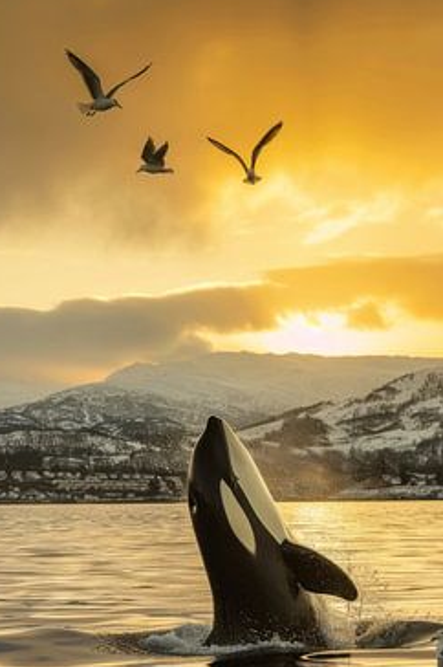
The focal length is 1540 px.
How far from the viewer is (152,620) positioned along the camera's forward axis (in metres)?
27.8

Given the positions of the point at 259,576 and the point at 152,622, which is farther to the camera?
the point at 152,622

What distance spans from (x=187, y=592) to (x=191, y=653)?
1371cm

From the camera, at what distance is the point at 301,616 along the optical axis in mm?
21478

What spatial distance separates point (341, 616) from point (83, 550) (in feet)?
129

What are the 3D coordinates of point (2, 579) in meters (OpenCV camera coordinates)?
(-5.94, 6.69, 41.57)

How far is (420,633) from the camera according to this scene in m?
24.5

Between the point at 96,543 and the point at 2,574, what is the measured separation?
94.1ft

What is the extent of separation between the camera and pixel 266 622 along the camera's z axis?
830 inches

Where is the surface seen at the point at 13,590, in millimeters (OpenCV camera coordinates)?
(-4992, 6177, 36744)

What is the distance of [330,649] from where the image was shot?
22.0 metres

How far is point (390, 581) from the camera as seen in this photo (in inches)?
1538

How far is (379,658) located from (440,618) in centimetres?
639

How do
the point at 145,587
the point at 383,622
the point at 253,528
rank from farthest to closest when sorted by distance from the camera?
the point at 145,587
the point at 383,622
the point at 253,528

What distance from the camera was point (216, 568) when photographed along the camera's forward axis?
20.4 m

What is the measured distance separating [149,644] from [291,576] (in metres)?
3.72

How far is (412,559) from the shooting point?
53.4 metres

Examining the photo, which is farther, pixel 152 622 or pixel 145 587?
pixel 145 587

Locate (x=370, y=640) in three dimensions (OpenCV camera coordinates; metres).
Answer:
(2.28, 4.68, 23.32)

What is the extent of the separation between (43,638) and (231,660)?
508 centimetres

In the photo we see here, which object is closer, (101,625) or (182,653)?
(182,653)

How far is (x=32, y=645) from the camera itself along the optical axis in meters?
23.7

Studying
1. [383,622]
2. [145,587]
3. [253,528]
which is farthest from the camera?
[145,587]
